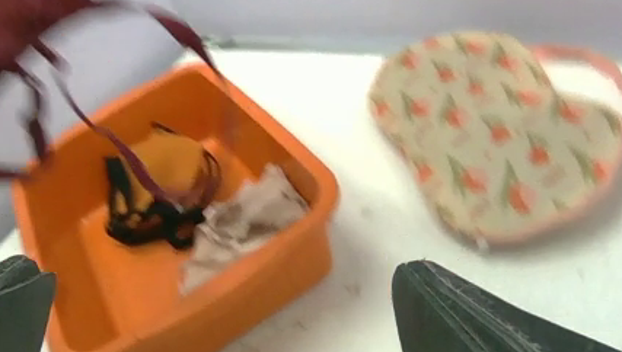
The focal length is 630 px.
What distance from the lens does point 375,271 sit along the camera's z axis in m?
0.60

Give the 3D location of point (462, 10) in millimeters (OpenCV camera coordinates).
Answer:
(176, -195, 778)

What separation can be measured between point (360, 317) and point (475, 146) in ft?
0.62

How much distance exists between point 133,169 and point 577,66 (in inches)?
19.29

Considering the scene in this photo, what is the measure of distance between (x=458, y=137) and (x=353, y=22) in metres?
0.32

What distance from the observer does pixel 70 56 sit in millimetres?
924

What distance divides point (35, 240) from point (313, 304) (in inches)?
11.51

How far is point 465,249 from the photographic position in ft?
1.93

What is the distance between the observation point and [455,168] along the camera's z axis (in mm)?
601

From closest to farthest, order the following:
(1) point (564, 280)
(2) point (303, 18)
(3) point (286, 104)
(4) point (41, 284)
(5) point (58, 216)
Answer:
(4) point (41, 284) → (1) point (564, 280) → (5) point (58, 216) → (3) point (286, 104) → (2) point (303, 18)

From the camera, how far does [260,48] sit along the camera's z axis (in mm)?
992

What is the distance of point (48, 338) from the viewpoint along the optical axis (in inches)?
19.91

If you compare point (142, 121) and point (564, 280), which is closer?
point (564, 280)

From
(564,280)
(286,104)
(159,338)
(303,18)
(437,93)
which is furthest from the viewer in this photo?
(303,18)

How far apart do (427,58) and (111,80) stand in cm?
52.1

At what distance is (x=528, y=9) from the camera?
735 mm

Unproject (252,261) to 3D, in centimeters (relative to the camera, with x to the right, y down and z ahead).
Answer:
(-4.7, 6.8, 50.2)

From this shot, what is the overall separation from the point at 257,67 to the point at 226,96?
0.26 meters

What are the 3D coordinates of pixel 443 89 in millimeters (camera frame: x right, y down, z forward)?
(134, -89, 678)

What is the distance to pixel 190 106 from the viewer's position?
0.79 meters

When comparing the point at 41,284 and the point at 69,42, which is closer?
the point at 41,284

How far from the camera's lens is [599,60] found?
0.69 m
